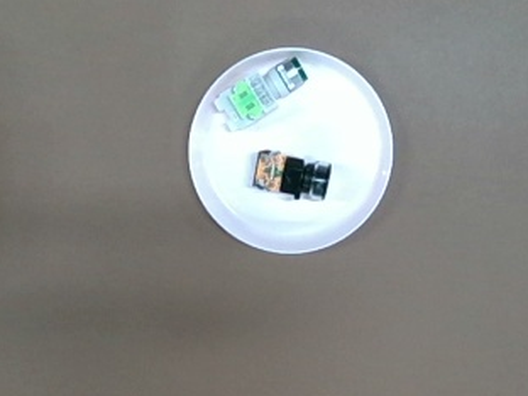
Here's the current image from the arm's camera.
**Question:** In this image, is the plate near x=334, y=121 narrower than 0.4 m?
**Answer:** yes

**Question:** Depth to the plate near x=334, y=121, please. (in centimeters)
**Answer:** 59.7 cm

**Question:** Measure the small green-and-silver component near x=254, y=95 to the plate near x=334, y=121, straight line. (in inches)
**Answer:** 3.1 in

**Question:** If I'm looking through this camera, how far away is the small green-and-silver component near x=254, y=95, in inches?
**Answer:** 22.6 in

